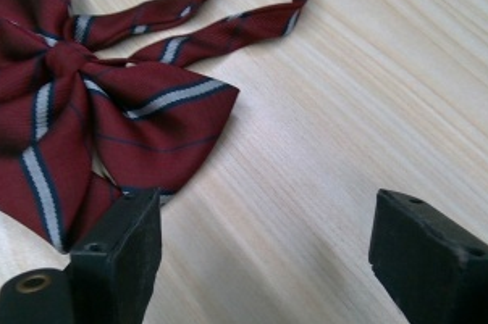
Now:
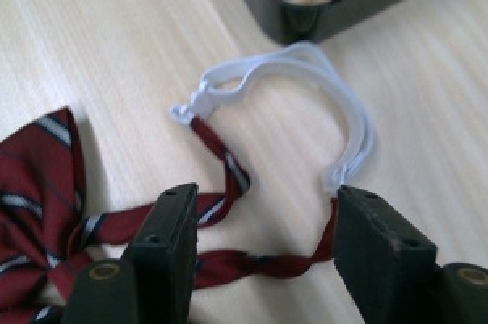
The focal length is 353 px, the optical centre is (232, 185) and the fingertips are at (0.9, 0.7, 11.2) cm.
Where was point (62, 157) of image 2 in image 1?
out of view
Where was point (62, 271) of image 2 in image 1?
[61, 49]
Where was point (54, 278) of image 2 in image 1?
[52, 57]
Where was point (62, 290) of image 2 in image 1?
[61, 70]
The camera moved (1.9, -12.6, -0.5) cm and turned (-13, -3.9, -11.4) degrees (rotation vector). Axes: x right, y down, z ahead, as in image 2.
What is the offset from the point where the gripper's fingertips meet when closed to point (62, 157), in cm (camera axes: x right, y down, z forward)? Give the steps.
Same point in image 1: out of view, so can't triangulate
Estimated depth ≈ 13.3 cm
Right of the camera = (x - centre x) × depth / focal length = (62 - 232) × 13.3 / 353 = -6.4 cm
Down from the camera = (y - centre y) × depth / focal length = (157 - 185) × 13.3 / 353 = -1.1 cm
Offset = (right, down, depth) - fingertips = (-6.4, -1.1, 13.3) - (0.9, 0.7, 11.2) = (-7.3, -1.8, 2.1) cm
Between the fingers? no
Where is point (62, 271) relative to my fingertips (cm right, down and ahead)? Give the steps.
Same point in image 1: (61, 49)
Lens distortion: small
With the camera's turn undone = (61, 49) rotated by (13, 3.9, 11.4) degrees = (110, -81)
Shift in y = -81 - 271 = -352 px
Pixels from centre = -81 - 185 = -266 px
Depth = (focal length × move down - pixels from centre × move ahead) / shift = (353 × (-12.6) - (-266) × (-0.5)) / (-352) = (-4447.8 - 133) / (-352) = -4580.8 / (-352) = 13.0 cm
Right of the camera = (x - centre x) × depth / focal length = (62 - 232) × 13.0 / 353 = -6.3 cm
Down from the camera = (y - centre y) × depth / focal length = (271 - 185) × 13.0 / 353 = 3.2 cm
Offset = (right, down, depth) - fingertips = (-6.3, 3.2, 13.0) - (0.9, 0.7, 11.2) = (-7.2, 2.5, 1.8) cm
Between the fingers? no
